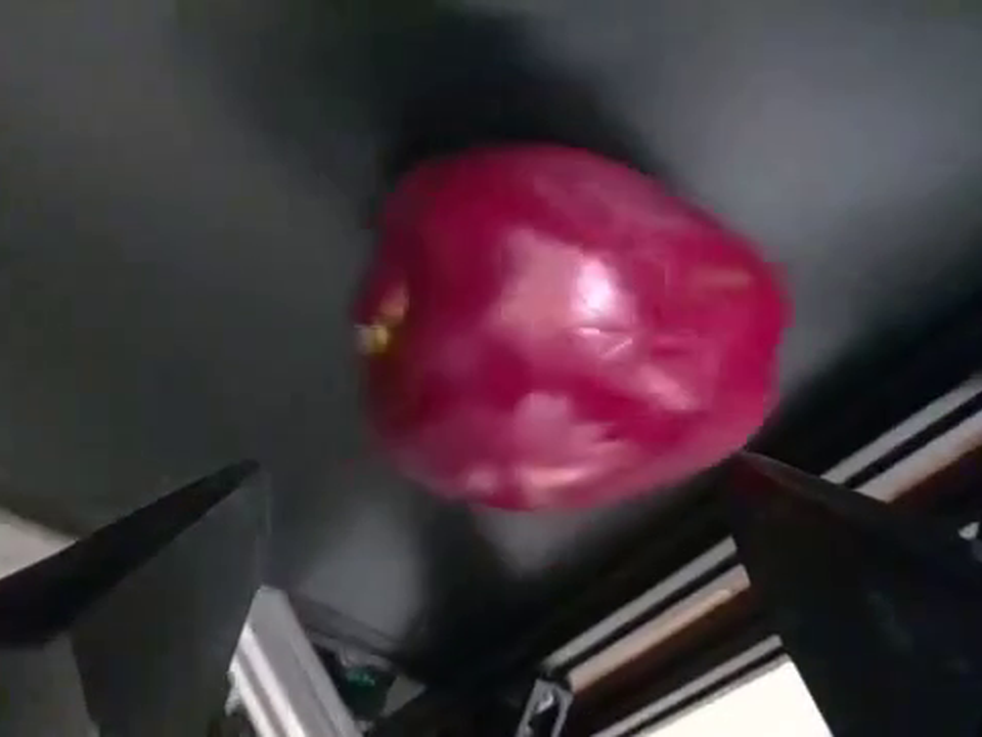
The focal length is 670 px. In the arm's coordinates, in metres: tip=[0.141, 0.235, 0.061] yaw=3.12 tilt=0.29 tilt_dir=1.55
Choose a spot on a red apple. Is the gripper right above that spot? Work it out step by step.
Red apple: at (569, 330)
Spot straight below the gripper: (509, 466)
Gap right in the image ≈ 0.009 m
Gap up in the image ≈ 0.022 m
Image right, in the arm's axes = (cos(yaw), sin(yaw)) = (cos(3.12), sin(3.12)) = (-1.000, 0.022)
Image up, in the arm's axes = (-sin(yaw), cos(yaw)) = (-0.022, -1.000)
Move = gap right * image right + gap up * image up = 0.009 * (-1.000, 0.022) + 0.022 * (-0.022, -1.000) = (-0.009, -0.022) m
Goal = tip + move = (0.141, 0.235) + (-0.009, -0.022) = (0.132, 0.213) m
Distance to move = sqrt((-0.009)^2 + (-0.022)^2) = 0.024 m
Lined up (within 0.02 m)? 0.024 >= 0.02, so no
